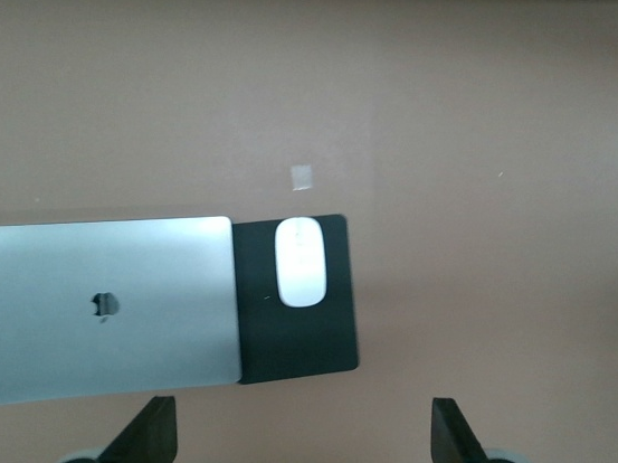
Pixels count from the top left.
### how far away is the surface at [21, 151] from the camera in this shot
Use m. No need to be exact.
0.53 m

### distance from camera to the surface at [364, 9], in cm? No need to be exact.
55 cm

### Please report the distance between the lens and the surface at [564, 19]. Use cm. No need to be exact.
57 cm

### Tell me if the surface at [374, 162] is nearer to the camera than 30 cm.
Nope

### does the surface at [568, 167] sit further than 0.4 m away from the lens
Yep

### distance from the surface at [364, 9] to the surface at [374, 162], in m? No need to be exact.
0.19 m

